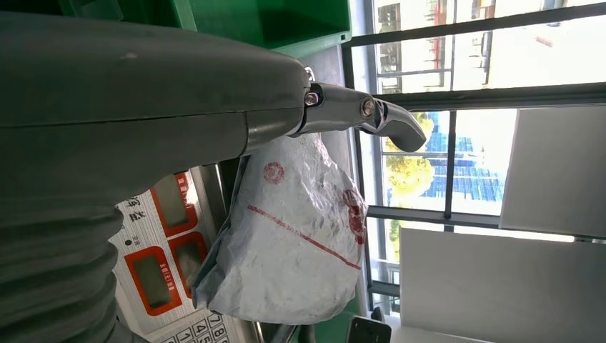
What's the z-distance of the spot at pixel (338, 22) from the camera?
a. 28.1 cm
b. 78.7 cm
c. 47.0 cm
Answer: c
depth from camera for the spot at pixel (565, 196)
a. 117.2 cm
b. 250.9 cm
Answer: b
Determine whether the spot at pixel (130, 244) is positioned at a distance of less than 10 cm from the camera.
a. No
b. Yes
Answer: a
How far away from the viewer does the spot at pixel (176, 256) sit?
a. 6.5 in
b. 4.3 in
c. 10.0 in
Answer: c
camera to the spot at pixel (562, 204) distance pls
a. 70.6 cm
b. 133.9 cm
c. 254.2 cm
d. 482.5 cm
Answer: c
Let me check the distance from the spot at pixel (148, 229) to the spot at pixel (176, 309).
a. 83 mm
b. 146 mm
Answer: a
